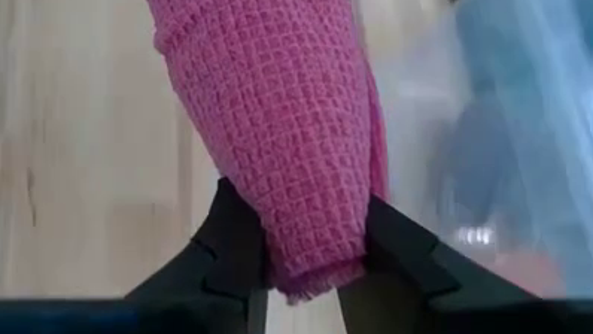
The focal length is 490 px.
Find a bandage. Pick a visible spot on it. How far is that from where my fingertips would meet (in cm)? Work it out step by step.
Where the fingertips would meet: pixel (301, 204), depth ≈ 10.9 cm
Bandage: pixel (257, 51), depth ≈ 9.3 cm
Forward = object depth − fingertip depth = 9.3 − 10.9 = -1.6 cm
Right of the fingertips ≈ -1.0 cm
Down from the fingertips ≈ -3.2 cm
Distance = √(forward² + right² + down²) = √((-1.6)² + (-1.0)² + (-3.2)²) = 3.7 cm
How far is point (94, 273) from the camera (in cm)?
24.1
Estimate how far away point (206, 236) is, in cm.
7.5
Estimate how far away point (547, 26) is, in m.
0.260
